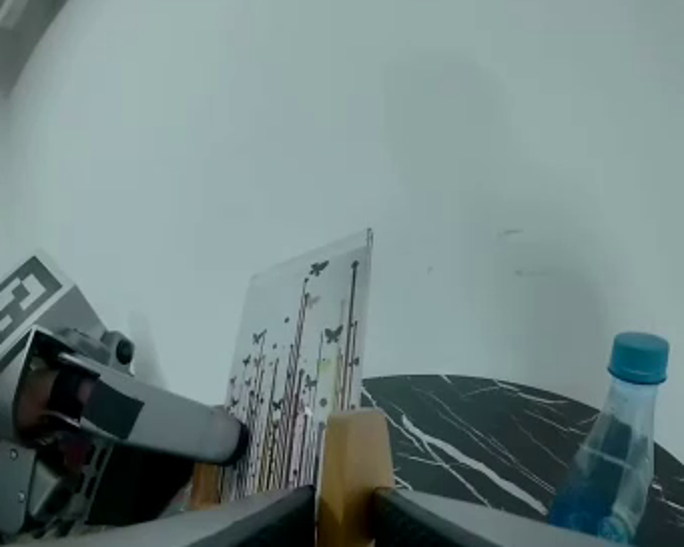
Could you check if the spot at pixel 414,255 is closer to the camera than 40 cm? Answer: no
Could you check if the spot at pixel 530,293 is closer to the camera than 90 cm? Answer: yes
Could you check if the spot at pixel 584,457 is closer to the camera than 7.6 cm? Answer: no
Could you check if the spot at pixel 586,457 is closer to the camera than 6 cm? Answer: no
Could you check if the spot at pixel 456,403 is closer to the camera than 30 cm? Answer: no
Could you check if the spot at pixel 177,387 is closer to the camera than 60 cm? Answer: no
